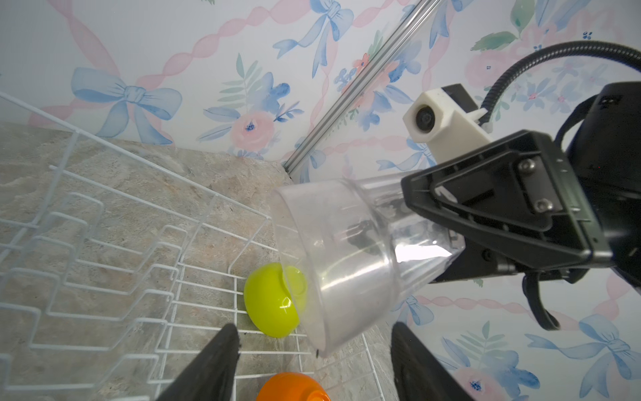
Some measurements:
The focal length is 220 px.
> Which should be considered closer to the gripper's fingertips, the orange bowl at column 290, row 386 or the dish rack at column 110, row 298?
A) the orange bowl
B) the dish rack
A) the orange bowl
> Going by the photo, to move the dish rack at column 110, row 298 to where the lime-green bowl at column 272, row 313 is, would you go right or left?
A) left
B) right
B) right
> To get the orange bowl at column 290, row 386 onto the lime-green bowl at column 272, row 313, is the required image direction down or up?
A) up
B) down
A) up
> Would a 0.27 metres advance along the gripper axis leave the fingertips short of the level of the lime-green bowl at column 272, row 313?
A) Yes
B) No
B) No
